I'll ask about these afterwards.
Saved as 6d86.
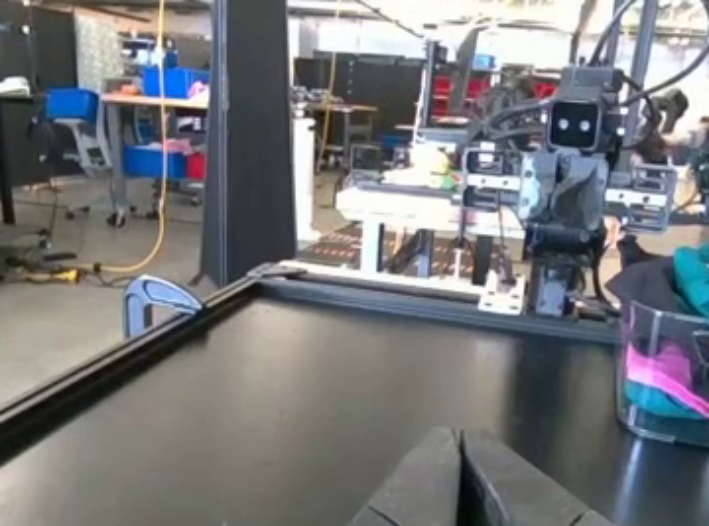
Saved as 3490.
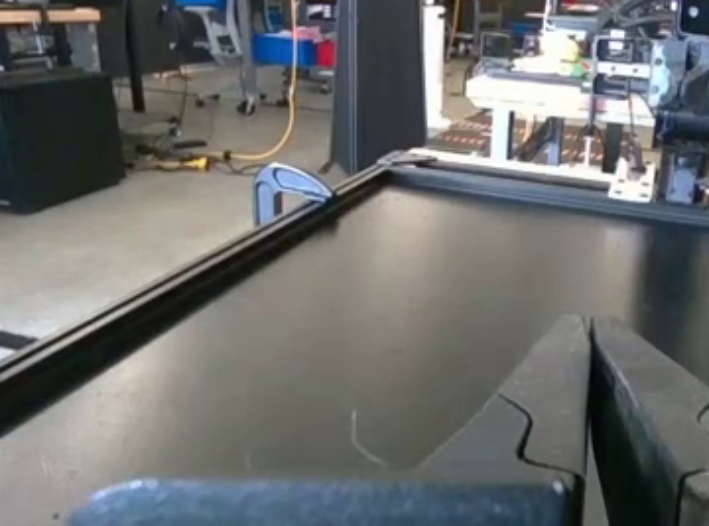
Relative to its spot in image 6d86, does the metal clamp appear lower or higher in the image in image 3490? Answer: Higher.
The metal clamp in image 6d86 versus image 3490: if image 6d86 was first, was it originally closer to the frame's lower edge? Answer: Yes.
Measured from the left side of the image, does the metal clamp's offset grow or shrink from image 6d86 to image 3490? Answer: Grow.
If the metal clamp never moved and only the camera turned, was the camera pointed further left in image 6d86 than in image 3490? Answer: No.
